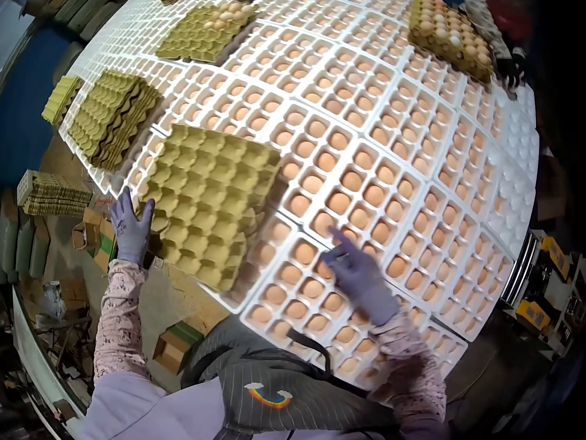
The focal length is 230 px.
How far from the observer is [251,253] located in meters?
0.498

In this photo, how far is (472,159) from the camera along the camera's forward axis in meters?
0.465

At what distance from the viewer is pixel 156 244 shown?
16.49 inches

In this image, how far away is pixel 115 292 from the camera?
290mm

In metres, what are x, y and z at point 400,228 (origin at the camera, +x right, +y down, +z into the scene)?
(0.231, 0.018, 0.454)

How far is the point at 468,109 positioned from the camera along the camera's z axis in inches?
18.12

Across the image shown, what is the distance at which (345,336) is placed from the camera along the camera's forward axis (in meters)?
0.466

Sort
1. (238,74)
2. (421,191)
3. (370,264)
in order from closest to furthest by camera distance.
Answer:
(370,264) < (421,191) < (238,74)

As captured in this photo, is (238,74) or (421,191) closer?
(421,191)

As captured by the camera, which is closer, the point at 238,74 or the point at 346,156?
the point at 346,156

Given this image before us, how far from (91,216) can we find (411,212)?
1.763 meters

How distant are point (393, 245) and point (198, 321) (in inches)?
55.26

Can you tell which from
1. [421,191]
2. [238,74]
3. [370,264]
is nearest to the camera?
[370,264]

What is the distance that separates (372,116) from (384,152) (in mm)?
90

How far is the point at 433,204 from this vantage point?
0.473 meters

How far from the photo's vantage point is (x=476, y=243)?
428 mm

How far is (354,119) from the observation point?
50.4 centimetres

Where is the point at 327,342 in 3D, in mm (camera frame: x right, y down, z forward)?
(81, 265, 451)

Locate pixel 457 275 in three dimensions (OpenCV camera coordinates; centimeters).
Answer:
(39.1, 12.9, 43.2)

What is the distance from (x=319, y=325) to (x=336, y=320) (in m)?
0.058

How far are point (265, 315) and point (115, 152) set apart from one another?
60.9cm

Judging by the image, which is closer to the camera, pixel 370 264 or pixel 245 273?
pixel 370 264

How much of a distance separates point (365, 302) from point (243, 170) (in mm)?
322
